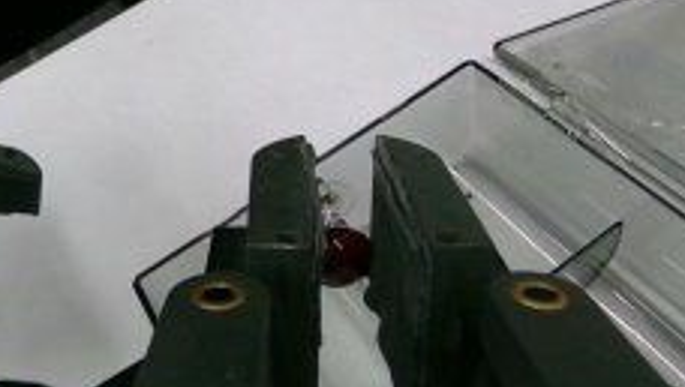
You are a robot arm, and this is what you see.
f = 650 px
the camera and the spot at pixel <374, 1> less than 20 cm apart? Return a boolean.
false
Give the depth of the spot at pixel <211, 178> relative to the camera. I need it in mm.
It's 253 mm away.
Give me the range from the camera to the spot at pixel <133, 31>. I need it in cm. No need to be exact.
I'd say 32 cm.
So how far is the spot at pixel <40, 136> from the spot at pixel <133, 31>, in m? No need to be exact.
0.07 m or so.
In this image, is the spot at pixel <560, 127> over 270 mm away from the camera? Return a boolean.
false
